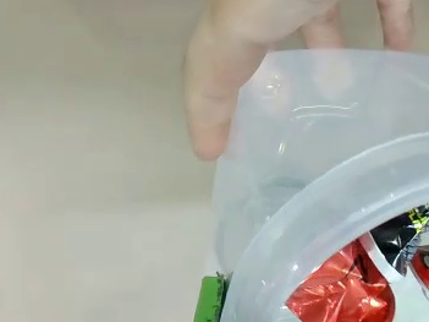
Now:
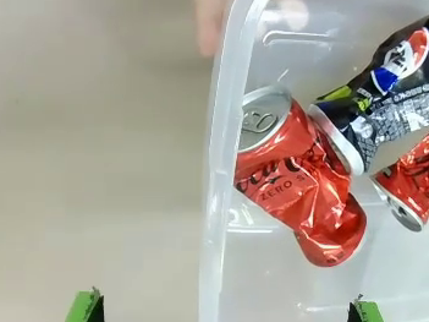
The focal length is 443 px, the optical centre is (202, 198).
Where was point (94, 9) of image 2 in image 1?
out of view
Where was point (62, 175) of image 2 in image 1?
[24, 169]
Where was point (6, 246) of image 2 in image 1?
out of view
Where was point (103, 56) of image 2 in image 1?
[60, 33]
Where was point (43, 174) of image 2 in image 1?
[2, 169]
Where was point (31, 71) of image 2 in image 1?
out of view
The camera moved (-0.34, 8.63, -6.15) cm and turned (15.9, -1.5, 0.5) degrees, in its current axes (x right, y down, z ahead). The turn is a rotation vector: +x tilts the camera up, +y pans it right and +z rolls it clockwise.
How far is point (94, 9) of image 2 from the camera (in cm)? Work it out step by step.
In image 1: out of view, so can't triangulate
Depth by eye: about 32.4 cm
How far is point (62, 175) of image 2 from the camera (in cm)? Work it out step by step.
In image 1: (24, 169)
Lens distortion: too large to triangulate
Depth by eye: about 37.3 cm
